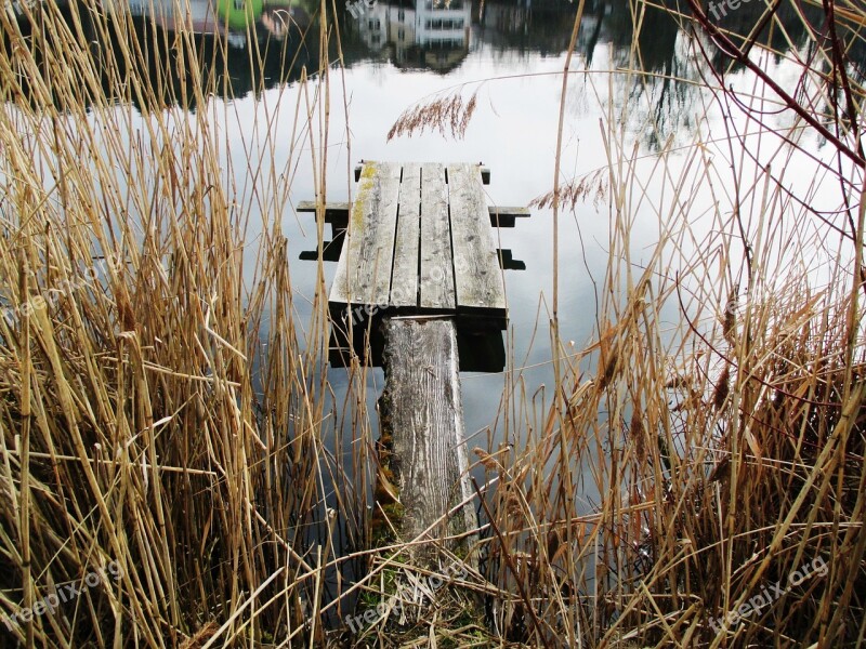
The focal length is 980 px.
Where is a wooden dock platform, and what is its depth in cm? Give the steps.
Location: (422, 325)
Opposite edges: (412, 162), (432, 561)
Apparent size = √((432 − 412)² + (561 − 162)²) = 400 px
Real size ≈ 187.4 cm
Distance from the camera = focal length × real size / apparent size = 980 × 187.4 / 400 = 459.1 cm
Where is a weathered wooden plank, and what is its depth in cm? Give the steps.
Location: (425, 426)
Opposite edges: (415, 320), (423, 554)
Apparent size = √((423 − 415)² + (554 − 320)²) = 234 px
Real size ≈ 86.2 cm
Distance from the camera = focal length × real size / apparent size = 980 × 86.2 / 234 = 361.0 cm
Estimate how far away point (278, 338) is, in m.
3.01
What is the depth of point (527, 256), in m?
6.07
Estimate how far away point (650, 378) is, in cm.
266.7
